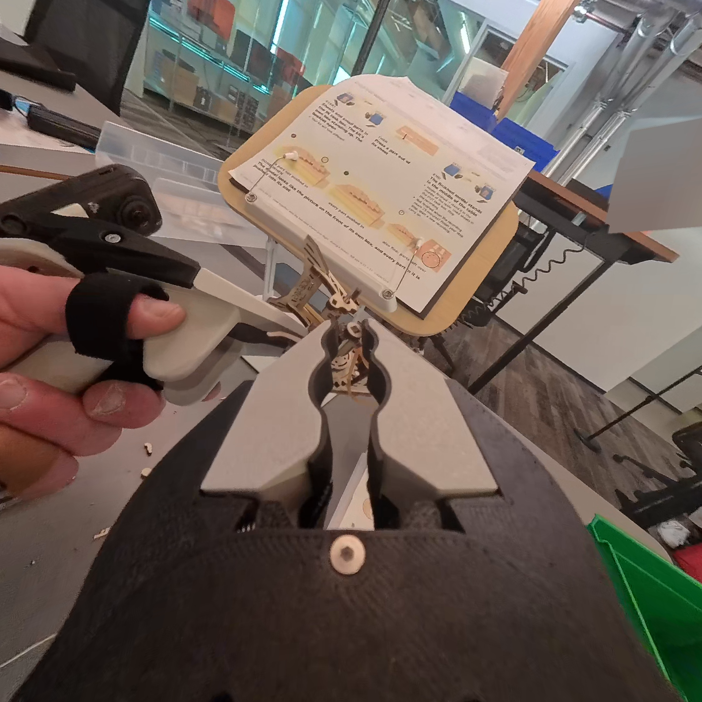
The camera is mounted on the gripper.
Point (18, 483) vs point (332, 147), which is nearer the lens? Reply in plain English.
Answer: Of the two, point (18, 483) and point (332, 147), the one nearest the camera is point (18, 483).
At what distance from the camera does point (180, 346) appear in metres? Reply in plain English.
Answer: Point (180, 346) appears at a camera distance of 0.141 m.
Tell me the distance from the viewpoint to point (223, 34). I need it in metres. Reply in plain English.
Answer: The camera is separated from point (223, 34) by 3.913 m.
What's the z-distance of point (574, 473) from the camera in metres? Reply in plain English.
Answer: From the viewpoint of this photo, point (574, 473) is 2.069 m away.
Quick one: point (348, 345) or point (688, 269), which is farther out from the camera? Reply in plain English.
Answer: For point (688, 269) versus point (348, 345), the deeper object is point (688, 269).
